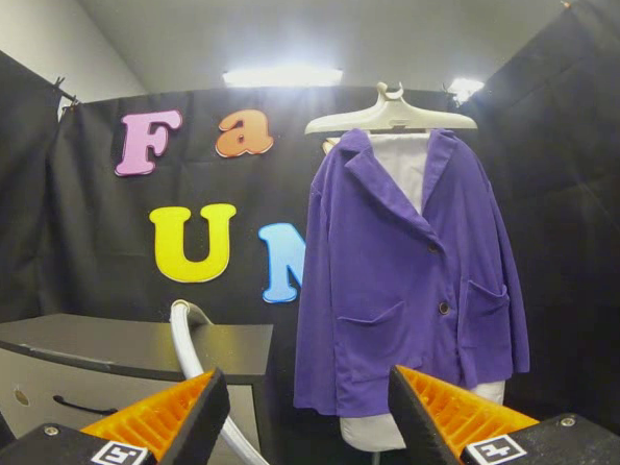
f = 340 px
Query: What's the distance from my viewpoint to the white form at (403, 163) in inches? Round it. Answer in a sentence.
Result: The white form at (403, 163) has a depth from the camera of 26 inches.
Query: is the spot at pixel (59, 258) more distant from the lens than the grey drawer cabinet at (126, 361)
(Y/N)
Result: Y.
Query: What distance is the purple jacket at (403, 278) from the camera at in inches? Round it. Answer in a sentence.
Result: The distance between the lens and the purple jacket at (403, 278) is 23 inches.
